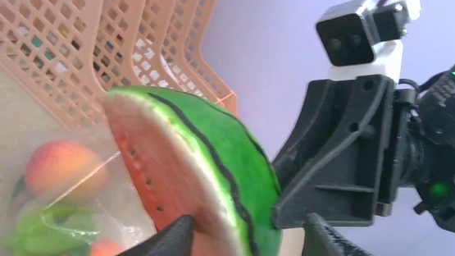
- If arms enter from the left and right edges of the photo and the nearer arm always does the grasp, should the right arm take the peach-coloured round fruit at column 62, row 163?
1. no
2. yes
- 1.
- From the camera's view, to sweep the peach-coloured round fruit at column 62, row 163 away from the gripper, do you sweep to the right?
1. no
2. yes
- 1.
